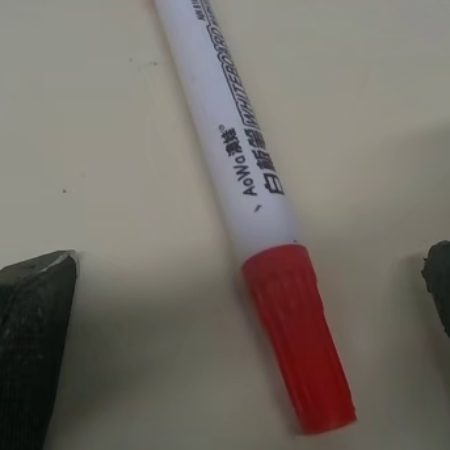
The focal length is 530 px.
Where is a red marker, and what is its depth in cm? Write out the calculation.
Location: (245, 173)
Edge pixels: (219, 198), (279, 179)
Size in the image = √((279 − 219)² + (198 − 179)²) = 63 px
Physical size ≈ 1.3 cm
Distance from the camera = focal length × physical size ÷ size in the image = 530 × 1.3 ÷ 63 = 10.9 cm
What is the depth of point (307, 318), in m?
0.093
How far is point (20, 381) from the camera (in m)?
0.072
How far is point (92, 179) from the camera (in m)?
0.113
